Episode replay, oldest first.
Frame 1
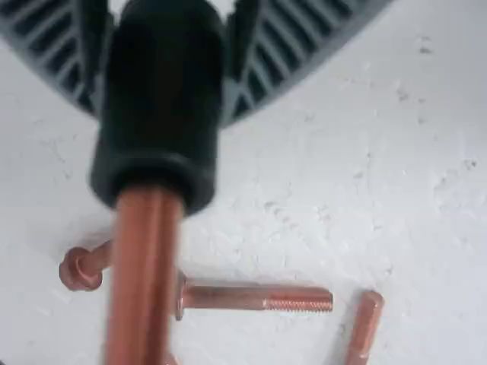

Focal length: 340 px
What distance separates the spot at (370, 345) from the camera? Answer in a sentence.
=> The camera is 20.3 cm from the spot at (370, 345).
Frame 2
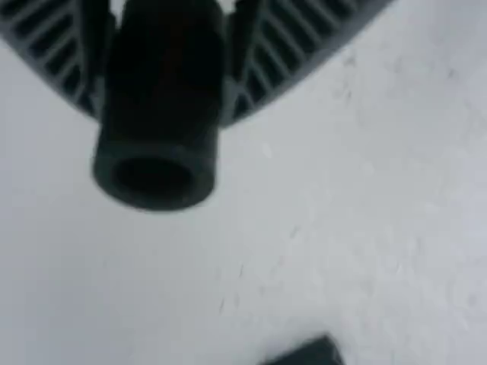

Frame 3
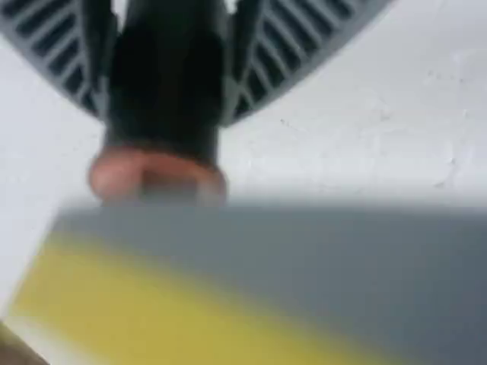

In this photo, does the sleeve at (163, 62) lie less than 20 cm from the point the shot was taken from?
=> Yes
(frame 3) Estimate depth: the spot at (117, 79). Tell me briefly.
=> 6.4 cm, roughly.
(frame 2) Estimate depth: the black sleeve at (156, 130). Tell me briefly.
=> Depth: 6.1 cm.
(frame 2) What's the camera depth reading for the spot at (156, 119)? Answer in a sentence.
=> The depth is 6.1 cm.
